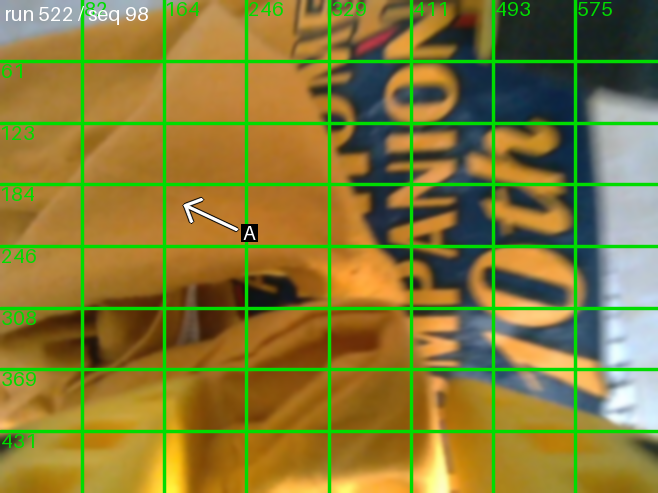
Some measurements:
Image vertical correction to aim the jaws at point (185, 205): up
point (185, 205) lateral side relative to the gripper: left
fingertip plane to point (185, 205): 4.1 cm
